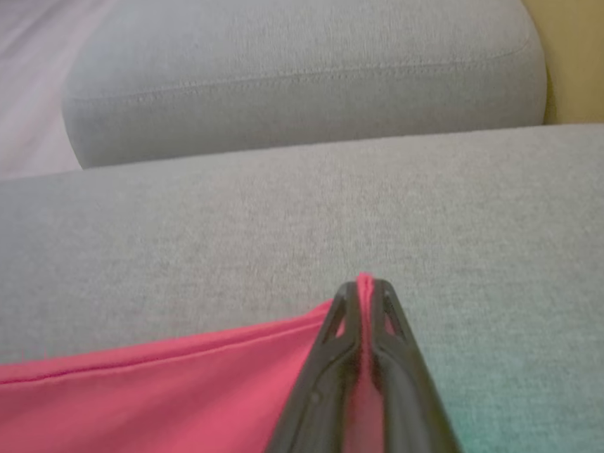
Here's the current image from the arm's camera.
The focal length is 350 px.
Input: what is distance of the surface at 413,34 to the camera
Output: 34.5 centimeters.
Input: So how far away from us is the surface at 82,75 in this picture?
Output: 42.4 centimeters.
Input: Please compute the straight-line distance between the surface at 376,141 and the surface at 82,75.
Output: 35.4 centimeters.
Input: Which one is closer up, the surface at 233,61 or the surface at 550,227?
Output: The surface at 550,227.
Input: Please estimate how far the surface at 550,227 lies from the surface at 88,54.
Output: 49.2 centimeters.
